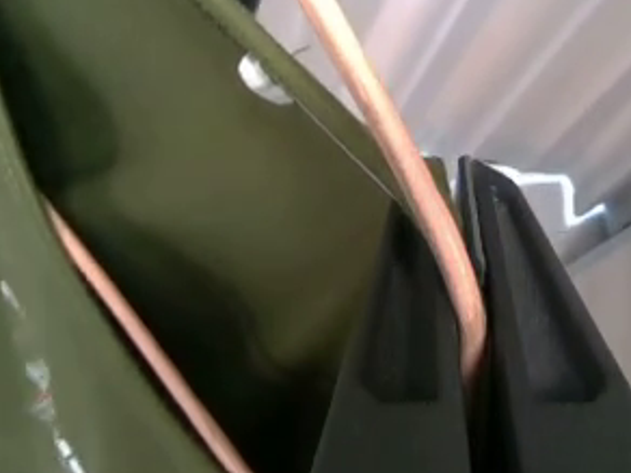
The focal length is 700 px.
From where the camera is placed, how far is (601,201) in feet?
5.44

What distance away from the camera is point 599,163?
152.6 cm

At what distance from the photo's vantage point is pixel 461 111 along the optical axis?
4.305 ft

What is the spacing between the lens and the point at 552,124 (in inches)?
53.98

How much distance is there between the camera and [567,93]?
50.57 inches

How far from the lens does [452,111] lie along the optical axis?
4.300 feet

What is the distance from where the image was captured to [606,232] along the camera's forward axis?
5.307ft

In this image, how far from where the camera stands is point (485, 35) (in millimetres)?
1126

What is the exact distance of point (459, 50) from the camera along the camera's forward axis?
1155 millimetres
